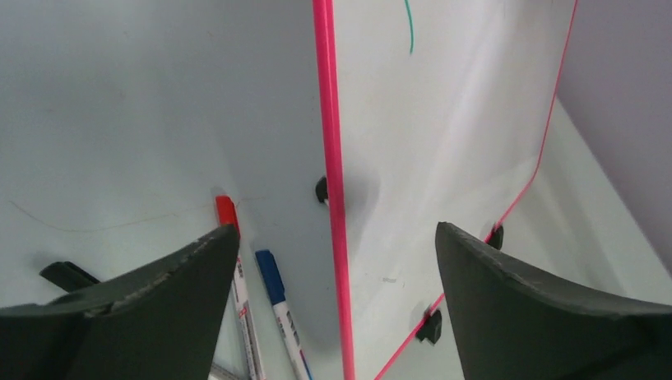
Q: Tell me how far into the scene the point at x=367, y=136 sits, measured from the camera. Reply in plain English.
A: The point at x=367, y=136 is at a depth of 6.4in.
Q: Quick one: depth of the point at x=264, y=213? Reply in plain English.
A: The scene depth at the point at x=264, y=213 is 11.7in.
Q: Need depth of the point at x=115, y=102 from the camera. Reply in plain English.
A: The distance from the camera to the point at x=115, y=102 is 11.0in.
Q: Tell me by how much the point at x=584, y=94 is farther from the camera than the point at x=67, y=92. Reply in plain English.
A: The extra depth of the point at x=584, y=94 over the point at x=67, y=92 is 18.7in.
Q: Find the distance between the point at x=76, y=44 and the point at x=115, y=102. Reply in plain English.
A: Going straight from the point at x=76, y=44 to the point at x=115, y=102 covers 2.4in.
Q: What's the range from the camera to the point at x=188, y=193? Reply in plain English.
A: The range from the camera to the point at x=188, y=193 is 10.8in.
